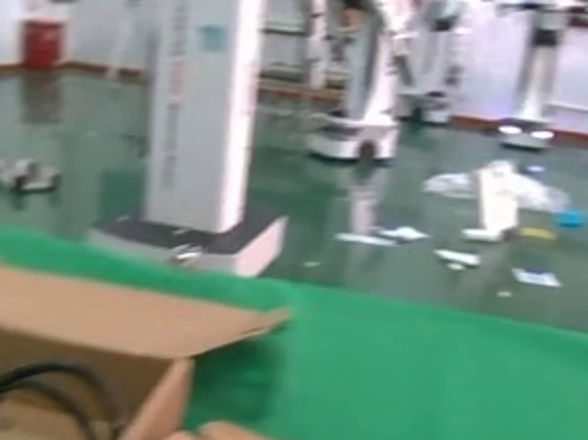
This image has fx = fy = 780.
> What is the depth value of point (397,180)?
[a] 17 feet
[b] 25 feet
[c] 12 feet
[a] 17 feet
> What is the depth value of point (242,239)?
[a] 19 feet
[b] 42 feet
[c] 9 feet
[c] 9 feet
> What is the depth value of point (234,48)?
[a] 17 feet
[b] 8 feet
[b] 8 feet
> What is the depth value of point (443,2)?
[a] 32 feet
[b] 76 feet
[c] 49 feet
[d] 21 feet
[d] 21 feet
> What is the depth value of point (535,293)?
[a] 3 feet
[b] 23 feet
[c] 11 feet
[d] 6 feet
[c] 11 feet
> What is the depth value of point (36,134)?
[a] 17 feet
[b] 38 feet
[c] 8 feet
[a] 17 feet
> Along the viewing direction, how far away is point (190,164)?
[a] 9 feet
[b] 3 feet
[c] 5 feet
[a] 9 feet
